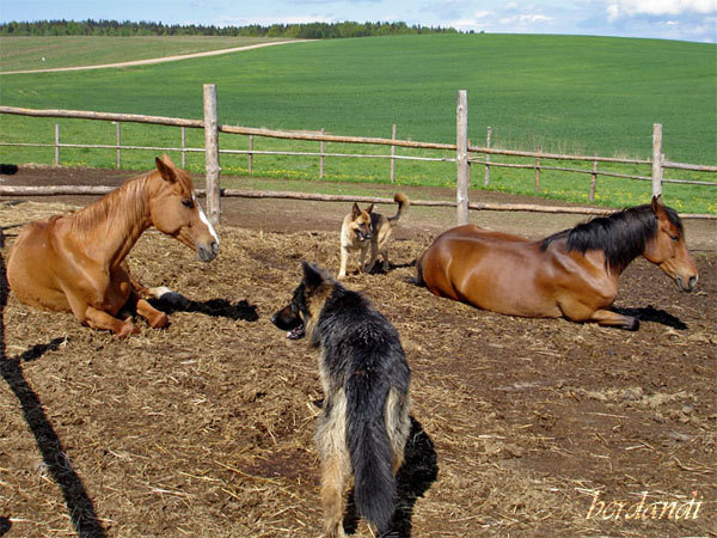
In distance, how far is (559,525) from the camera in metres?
3.54

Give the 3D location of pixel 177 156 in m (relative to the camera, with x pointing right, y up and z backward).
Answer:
(-7.36, 4.59, -28.39)

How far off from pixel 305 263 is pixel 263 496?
1.30 meters

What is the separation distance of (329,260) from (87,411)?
5247mm

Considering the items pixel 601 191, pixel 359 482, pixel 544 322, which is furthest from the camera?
pixel 601 191

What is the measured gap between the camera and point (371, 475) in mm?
3066

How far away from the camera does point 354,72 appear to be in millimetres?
65812

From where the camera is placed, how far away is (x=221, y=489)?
12.3ft

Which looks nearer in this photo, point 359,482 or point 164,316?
point 359,482

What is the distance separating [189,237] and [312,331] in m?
2.53

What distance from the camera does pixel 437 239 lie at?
8.46m

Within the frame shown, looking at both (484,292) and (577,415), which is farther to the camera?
(484,292)

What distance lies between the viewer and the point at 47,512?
343 centimetres

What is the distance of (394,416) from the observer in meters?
3.44

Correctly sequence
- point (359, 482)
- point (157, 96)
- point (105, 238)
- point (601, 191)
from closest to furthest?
point (359, 482)
point (105, 238)
point (601, 191)
point (157, 96)

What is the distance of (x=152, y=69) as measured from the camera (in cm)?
6500

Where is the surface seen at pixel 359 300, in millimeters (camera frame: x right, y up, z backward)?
(3, -179, -3947)

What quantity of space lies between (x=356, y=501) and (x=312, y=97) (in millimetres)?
50278

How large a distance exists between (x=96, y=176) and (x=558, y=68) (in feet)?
175

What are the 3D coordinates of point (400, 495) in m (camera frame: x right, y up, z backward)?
(0.23, -1.22, -3.76)

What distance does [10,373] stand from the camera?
5.13 metres

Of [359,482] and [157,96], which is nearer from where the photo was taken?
[359,482]

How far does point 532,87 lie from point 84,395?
180ft
